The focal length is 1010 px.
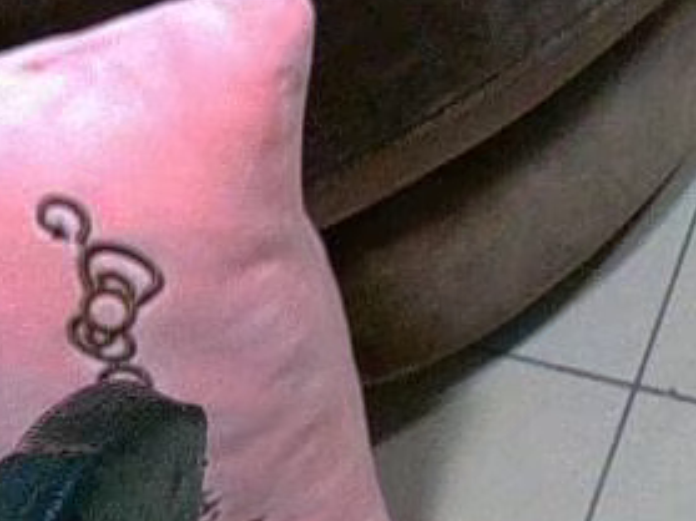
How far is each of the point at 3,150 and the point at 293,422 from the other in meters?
0.117

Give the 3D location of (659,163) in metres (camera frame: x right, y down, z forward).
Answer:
(0.167, -0.052, 0.531)

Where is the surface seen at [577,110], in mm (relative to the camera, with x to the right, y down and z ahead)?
(102, -66, 448)

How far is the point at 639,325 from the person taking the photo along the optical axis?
0.561 meters

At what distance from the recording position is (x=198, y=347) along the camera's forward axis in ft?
0.934

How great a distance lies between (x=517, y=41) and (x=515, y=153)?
0.069m

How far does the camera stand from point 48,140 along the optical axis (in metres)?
0.258

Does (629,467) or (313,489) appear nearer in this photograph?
(313,489)

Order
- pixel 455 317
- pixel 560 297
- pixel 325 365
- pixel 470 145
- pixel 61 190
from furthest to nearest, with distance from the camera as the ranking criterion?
1. pixel 560 297
2. pixel 455 317
3. pixel 470 145
4. pixel 325 365
5. pixel 61 190

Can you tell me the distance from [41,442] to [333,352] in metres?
0.244

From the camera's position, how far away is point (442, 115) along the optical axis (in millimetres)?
388

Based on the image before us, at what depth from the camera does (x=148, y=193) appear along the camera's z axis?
0.862 ft

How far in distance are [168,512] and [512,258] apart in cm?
40.8

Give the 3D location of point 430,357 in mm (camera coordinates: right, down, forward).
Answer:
(43, 50, 515)

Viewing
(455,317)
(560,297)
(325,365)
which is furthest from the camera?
(560,297)

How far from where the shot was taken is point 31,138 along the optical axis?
25.8 cm

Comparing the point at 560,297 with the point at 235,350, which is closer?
the point at 235,350

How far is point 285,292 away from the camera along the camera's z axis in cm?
29.3

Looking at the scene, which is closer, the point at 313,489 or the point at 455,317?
the point at 313,489

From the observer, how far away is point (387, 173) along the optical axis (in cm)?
39.9

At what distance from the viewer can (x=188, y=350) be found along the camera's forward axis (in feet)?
0.932

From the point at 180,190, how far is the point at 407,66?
0.418 ft

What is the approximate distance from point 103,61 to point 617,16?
0.778ft
